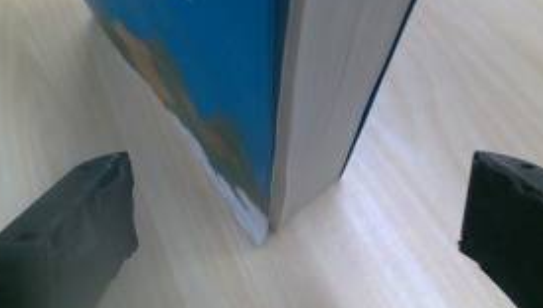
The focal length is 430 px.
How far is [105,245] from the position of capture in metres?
0.080

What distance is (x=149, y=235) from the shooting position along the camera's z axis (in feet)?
0.669

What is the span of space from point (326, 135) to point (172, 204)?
97mm

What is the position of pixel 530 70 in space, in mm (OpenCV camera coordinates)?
(138, -45, 231)

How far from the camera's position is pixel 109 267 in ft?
0.266

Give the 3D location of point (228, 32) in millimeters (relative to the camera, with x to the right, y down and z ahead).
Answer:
(-10, -28, 98)

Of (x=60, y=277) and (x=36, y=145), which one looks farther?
(x=36, y=145)

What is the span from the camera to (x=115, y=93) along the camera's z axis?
0.233 metres

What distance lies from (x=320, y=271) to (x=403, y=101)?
0.323 ft

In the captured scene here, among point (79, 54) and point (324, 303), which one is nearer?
point (324, 303)

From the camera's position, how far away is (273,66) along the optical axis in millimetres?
91

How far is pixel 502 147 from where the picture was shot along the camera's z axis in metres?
0.216

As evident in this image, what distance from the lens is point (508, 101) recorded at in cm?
22.5

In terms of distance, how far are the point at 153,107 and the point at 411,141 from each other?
13.6cm

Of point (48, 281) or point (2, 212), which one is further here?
point (2, 212)

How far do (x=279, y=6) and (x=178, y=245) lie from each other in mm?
150

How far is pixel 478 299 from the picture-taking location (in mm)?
191

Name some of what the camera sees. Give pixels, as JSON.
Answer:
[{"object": "blue cover", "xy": [188, 32]}]
